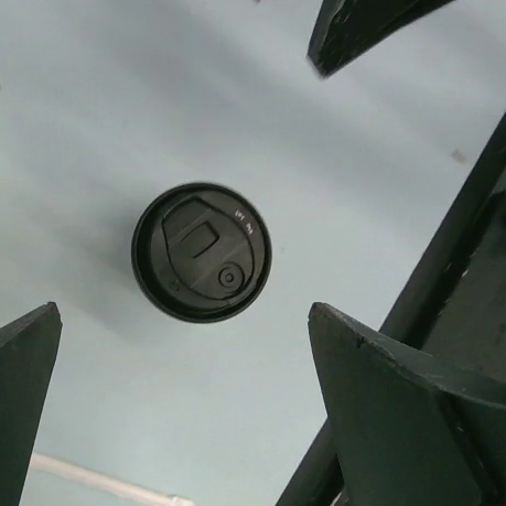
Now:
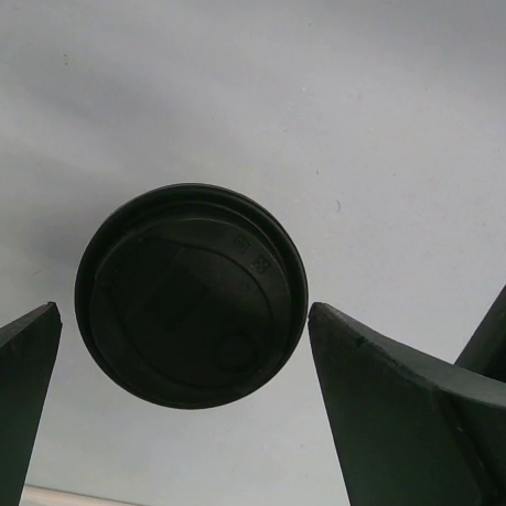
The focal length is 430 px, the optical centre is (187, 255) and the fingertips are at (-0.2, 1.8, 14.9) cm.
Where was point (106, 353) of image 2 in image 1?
[153, 268]
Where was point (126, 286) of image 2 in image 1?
[174, 225]
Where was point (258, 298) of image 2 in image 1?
[247, 248]
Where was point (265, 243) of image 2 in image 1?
[253, 218]
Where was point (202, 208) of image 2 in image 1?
[222, 191]
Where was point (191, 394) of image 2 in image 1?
[200, 304]
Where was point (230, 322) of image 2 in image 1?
[230, 259]
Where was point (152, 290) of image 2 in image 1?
[188, 230]
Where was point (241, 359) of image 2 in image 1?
[234, 283]
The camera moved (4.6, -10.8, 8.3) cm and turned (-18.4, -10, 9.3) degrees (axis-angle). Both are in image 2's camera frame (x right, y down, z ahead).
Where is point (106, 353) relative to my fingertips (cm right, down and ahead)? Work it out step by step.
Same point in image 1: (153, 268)
Lens distortion: small
With the camera's turn undone = (153, 268) rotated by (18.4, 10, -9.3) degrees = (220, 126)
Shift in y = 126 − 353 = -227 px
Pixels from centre = 126 − 255 = -129 px
Depth = (focal length × move down − pixels from centre × move ahead) ÷ shift = (430 × (-10.8) − (-129) × 8.3) ÷ (-227) = (-4644 − (-1070.7)) ÷ (-227) = -3573.3 ÷ (-227) = 15.7 cm
Right of the camera = (x − centre x) × depth ÷ focal length = (106 − 187) × 15.7 ÷ 430 = -3.0 cm
Down from the camera = (y − centre y) × depth ÷ focal length = (353 − 255) × 15.7 ÷ 430 = 3.6 cm
Offset = (right, down, depth) − fingertips = (-3.0, 3.6, 15.7) − (-0.2, 1.8, 14.9) = (-2.8, 1.8, 0.8) cm
Would closing now pinch that exact spot? maybe
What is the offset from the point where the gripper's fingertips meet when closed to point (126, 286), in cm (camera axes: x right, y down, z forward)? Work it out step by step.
Same point in image 1: (174, 225)
Lens distortion: small
With the camera's turn undone = (174, 225) rotated by (18.4, 10, -9.3) degrees = (235, 73)
Shift in y = 73 − 286 = -213 px
Pixels from centre = 73 − 255 = -182 px
Depth = (focal length × move down − pixels from centre × move ahead) ÷ shift = (430 × (-10.8) − (-182) × 8.3) ÷ (-213) = (-4644 − (-1510.6)) ÷ (-213) = -3133.4 ÷ (-213) = 14.7 cm
Right of the camera = (x − centre x) × depth ÷ focal length = (126 − 187) × 14.7 ÷ 430 = -2.1 cm
Down from the camera = (y − centre y) × depth ÷ focal length = (286 − 255) × 14.7 ÷ 430 = 1.1 cm
Offset = (right, down, depth) − fingertips = (-2.1, 1.1, 14.7) − (-0.2, 1.8, 14.9) = (-1.9, -0.7, -0.2) cm
Would closing now pinch that exact spot? yes
